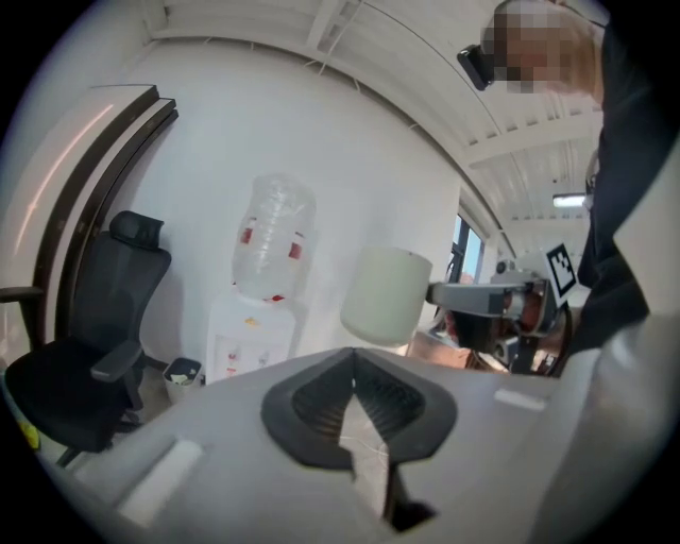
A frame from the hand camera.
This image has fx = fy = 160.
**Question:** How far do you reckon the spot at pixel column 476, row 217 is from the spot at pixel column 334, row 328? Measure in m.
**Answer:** 2.788

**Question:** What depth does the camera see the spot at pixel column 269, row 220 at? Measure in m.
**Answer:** 0.512

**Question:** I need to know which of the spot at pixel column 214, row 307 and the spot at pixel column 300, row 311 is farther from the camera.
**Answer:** spot at pixel column 300, row 311

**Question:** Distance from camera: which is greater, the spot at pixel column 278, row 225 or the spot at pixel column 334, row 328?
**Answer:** spot at pixel column 334, row 328

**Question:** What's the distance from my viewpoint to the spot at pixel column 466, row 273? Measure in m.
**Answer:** 2.334

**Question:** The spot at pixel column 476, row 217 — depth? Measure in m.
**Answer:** 2.123

